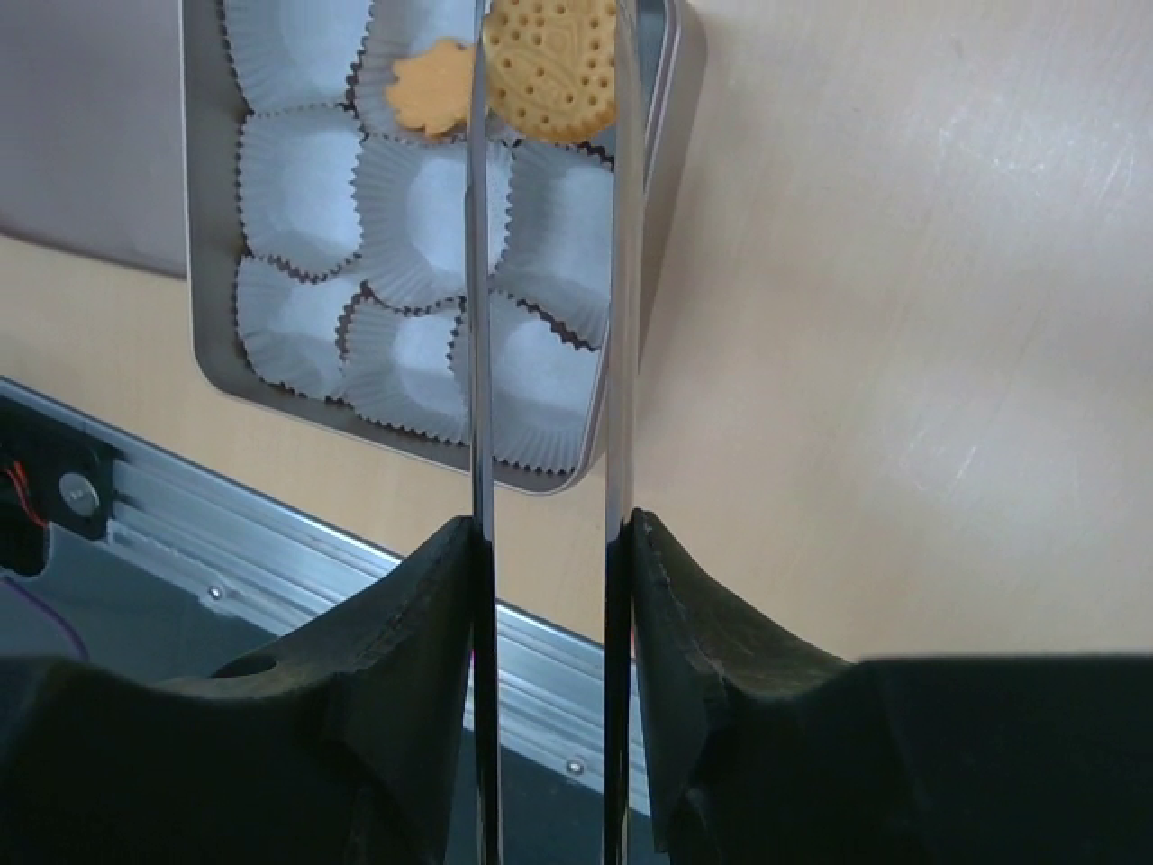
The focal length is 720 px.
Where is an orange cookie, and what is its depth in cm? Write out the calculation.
Position in the image: (550, 58)
Edge pixels: (487, 71), (613, 71)
Apparent size = 613 − 487 = 126 px
Actual size ≈ 2.5 cm
Depth = focal length × actual size / apparent size = 720 × 2.5 / 126 = 14.3 cm
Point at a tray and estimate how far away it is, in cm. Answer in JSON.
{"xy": [213, 107], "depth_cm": 27.3}
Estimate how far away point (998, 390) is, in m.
0.260
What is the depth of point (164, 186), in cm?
34.9
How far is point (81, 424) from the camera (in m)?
0.432
